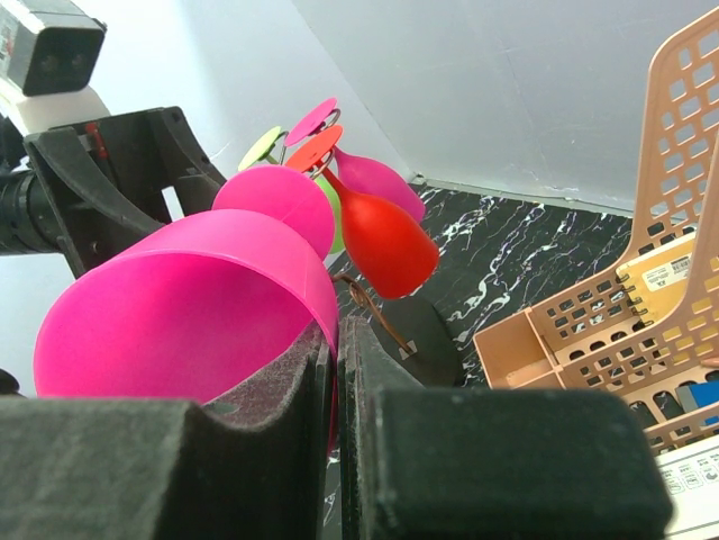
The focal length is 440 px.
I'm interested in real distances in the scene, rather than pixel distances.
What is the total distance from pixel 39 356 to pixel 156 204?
0.180 m

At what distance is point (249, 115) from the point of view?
83.8 cm

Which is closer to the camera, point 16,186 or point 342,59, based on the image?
point 16,186

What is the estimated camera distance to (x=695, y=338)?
38.8cm

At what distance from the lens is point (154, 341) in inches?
6.11

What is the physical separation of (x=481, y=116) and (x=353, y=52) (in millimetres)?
288

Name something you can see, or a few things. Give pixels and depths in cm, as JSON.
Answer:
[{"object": "bowl", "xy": [191, 315], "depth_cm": 16.5}]

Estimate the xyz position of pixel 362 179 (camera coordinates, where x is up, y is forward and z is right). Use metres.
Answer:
(0.107, 0.500, 0.002)

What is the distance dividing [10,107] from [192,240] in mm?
206

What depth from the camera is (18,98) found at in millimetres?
234

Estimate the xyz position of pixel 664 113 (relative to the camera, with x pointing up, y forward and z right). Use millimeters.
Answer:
(127, 346, 241)

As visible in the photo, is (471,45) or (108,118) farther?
(471,45)

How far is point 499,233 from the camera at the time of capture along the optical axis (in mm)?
710

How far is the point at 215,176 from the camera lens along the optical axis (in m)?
0.288

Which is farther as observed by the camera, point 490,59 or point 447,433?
point 490,59

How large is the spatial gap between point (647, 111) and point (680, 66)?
35 millimetres

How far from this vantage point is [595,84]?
1.675ft

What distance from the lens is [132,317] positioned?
148mm
